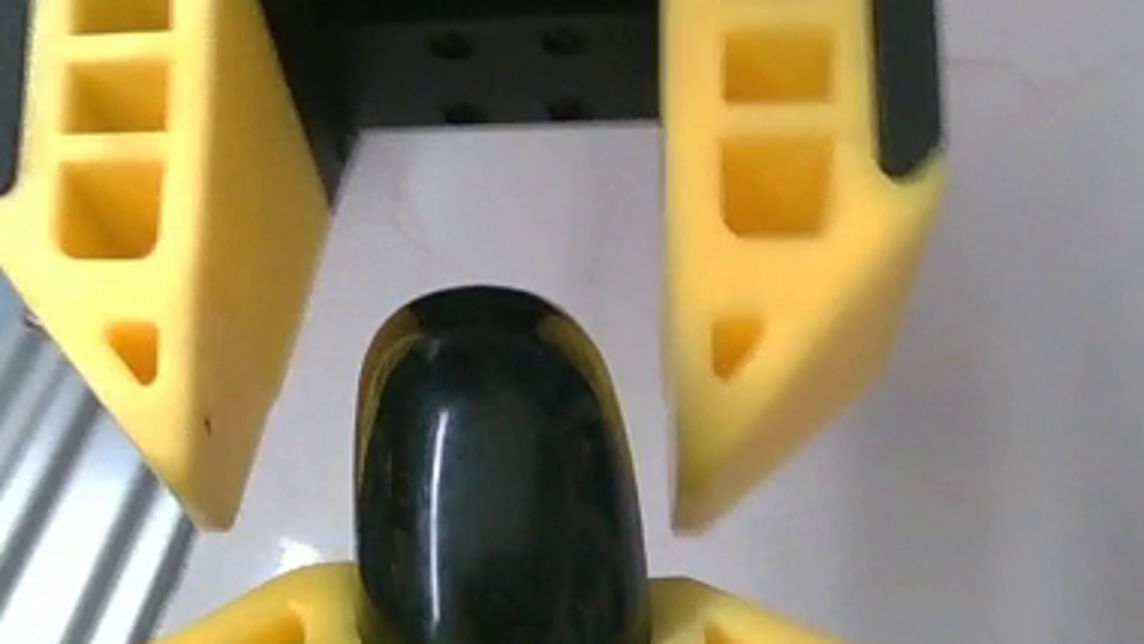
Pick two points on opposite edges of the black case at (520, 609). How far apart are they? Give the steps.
Physical size ≈ 1.8 cm
Edge pixels: (362, 619), (648, 602)
Size in the image = sqrt((648 - 362)^2 + (619 - 602)^2) = 287 px
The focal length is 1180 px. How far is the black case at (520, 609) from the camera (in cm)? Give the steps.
Depth = focal length * physical size / size in the image = 1180 * 1.8 / 287 = 7.4 cm
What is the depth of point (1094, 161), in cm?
41.0
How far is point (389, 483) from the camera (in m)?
0.077
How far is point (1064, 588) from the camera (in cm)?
31.2
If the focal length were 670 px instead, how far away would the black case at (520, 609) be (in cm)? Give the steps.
Depth = focal length * physical size / size in the image = 670 * 1.8 / 287 = 4.2 cm
